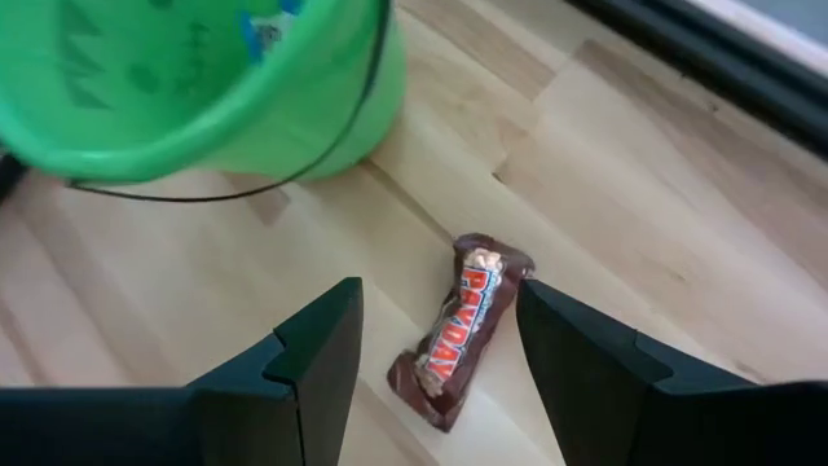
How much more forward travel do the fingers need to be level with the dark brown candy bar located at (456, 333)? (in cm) About 7.4 centimeters
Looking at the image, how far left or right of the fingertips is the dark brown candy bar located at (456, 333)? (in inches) 0.4 inches right
